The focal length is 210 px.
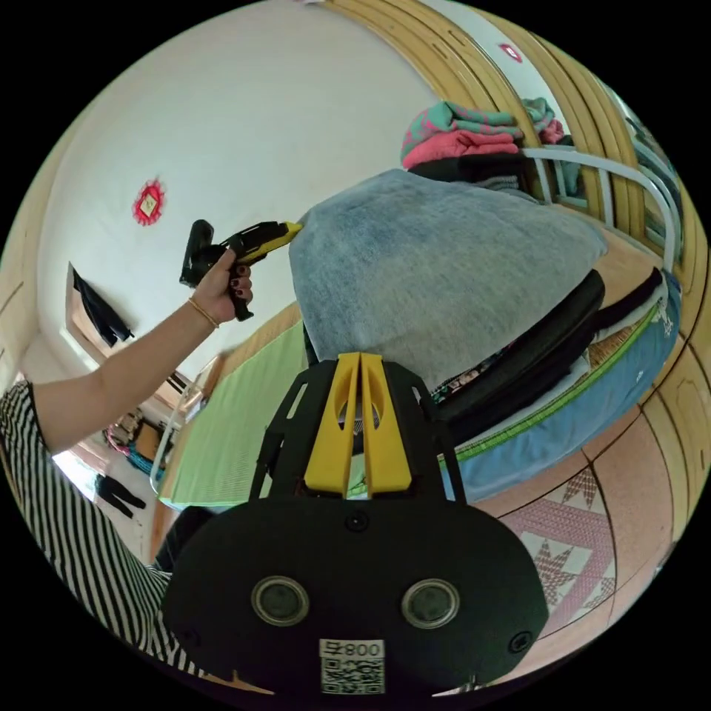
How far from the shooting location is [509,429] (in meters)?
0.241

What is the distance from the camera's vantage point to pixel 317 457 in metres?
0.067

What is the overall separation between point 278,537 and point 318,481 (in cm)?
2.2

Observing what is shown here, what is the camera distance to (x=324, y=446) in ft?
0.230

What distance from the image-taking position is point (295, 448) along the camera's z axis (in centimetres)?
6.8

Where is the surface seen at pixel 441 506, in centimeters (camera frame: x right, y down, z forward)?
(2.2, 4.0, 4.7)

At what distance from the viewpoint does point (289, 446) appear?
6.8 cm

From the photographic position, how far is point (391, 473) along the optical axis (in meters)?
0.063

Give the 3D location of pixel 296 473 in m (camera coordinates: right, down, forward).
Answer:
(-0.021, 0.036, 0.060)

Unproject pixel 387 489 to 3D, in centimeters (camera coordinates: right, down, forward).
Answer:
(0.9, 4.1, 5.9)

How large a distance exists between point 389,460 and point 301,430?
34mm

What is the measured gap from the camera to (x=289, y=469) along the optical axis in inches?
2.41

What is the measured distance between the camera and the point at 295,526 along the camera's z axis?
42 millimetres

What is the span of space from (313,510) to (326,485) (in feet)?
0.043

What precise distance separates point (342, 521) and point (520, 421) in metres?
0.302

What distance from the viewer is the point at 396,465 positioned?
65 mm

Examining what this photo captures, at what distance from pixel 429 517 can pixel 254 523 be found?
0.047 m
